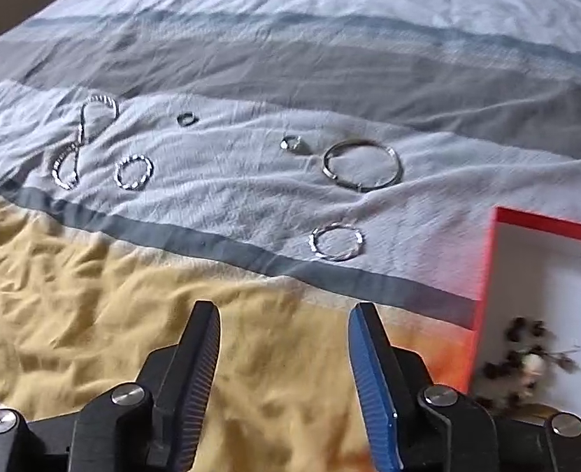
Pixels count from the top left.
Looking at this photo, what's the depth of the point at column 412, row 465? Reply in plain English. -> In this image, the depth of the point at column 412, row 465 is roughly 67 mm.
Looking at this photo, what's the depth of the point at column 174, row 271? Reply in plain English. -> In this image, the depth of the point at column 174, row 271 is roughly 312 mm.
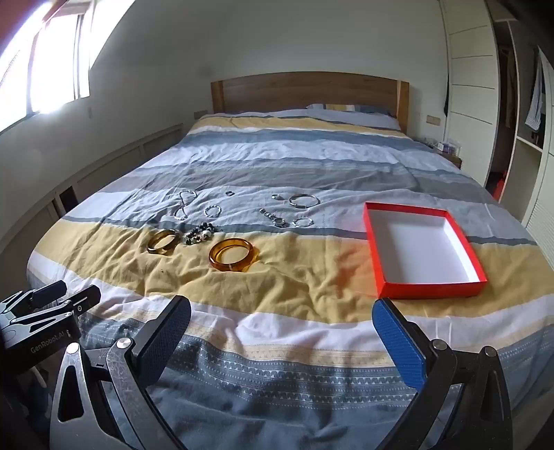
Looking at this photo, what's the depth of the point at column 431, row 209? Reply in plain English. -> In this image, the depth of the point at column 431, row 209 is roughly 377 mm.
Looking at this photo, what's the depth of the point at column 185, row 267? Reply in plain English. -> In this image, the depth of the point at column 185, row 267 is roughly 317 mm.
